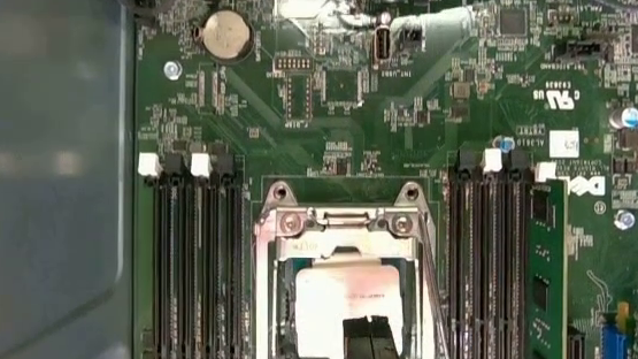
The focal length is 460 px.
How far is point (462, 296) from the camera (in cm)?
19.2
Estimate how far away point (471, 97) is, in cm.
19.6
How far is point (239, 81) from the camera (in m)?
0.195
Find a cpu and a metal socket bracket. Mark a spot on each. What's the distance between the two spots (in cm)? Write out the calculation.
Cpu: at (327, 299), depth ≈ 18.5 cm
Metal socket bracket: at (344, 216), depth ≈ 18.9 cm
Difference in the image plane ≈ 3.4 cm
Depth difference = 18.9 − 18.5 = 0.4 cm
Total distance = √(difference in the image plane² + depth difference²) = √(3.4² + 0.4²) = 3.4 cm
